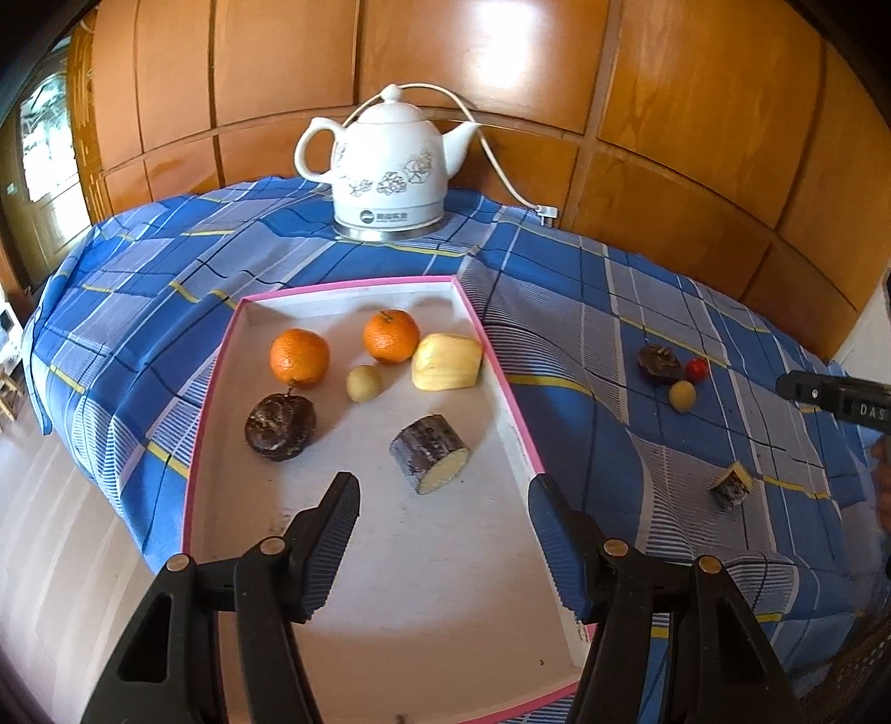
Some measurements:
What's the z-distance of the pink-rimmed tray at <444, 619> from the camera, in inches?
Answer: It's roughly 5.6 inches from the lens.
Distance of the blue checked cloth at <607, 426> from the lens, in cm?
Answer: The depth is 21.1 centimeters.
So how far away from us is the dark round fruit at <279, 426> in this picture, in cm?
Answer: 17.8 centimeters, roughly.
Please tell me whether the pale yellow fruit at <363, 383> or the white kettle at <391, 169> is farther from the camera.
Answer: The white kettle is further.
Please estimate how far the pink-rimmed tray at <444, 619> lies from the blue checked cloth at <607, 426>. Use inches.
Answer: Just about 6.2 inches.
